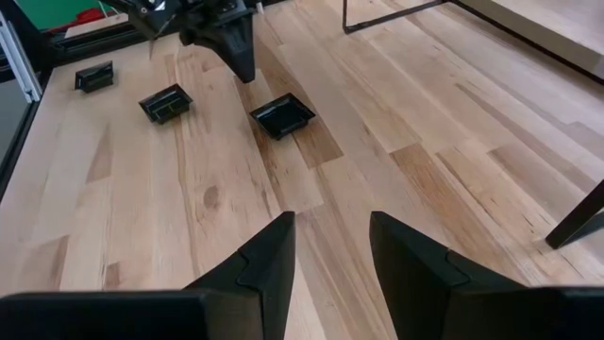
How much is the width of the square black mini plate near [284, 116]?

Best guess: 59 millimetres.

